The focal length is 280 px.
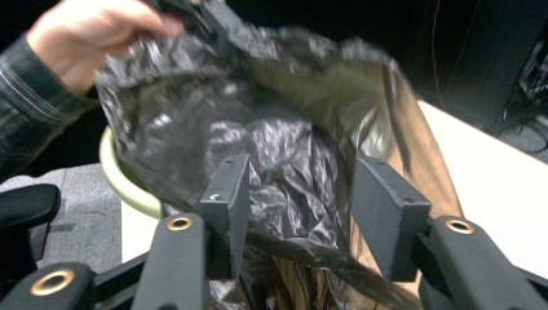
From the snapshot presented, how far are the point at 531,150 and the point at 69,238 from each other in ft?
7.516

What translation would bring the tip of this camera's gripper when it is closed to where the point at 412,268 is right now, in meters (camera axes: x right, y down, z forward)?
(0.026, 0.022, -0.042)

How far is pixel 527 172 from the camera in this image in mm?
411

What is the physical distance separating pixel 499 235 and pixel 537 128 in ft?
5.881

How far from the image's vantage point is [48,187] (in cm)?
44.7

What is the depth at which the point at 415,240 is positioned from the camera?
6.8 cm

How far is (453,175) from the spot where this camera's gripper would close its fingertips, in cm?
40.1

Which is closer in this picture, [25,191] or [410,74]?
[25,191]

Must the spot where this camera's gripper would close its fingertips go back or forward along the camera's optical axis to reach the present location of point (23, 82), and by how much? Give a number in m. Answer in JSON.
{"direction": "forward", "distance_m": 0.165}

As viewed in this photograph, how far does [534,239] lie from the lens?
0.327 meters

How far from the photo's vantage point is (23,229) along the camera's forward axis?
407 millimetres

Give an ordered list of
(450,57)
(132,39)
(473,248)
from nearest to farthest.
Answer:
1. (473,248)
2. (132,39)
3. (450,57)

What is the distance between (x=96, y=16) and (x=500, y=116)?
6.074 feet

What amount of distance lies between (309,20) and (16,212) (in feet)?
3.864

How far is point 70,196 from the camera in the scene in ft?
4.609

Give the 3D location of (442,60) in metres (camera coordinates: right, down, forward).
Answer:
(0.922, -0.518, 1.522)

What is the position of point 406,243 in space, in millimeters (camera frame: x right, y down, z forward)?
(33, 22, 70)

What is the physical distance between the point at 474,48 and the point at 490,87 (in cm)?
21.4

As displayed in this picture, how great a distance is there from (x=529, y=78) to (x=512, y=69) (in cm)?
25.0

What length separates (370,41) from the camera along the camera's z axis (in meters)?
1.405

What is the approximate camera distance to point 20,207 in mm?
412

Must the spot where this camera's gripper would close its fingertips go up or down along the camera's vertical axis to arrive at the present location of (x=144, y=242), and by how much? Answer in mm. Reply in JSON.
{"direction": "down", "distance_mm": 107}

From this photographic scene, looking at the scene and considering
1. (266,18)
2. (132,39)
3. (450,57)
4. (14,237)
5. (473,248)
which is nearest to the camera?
(473,248)

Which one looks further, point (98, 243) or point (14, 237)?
point (98, 243)

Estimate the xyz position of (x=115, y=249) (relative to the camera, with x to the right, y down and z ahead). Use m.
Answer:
(-0.649, 0.392, 1.148)

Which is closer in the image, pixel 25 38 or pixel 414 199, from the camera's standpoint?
pixel 414 199

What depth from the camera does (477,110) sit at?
1523 mm
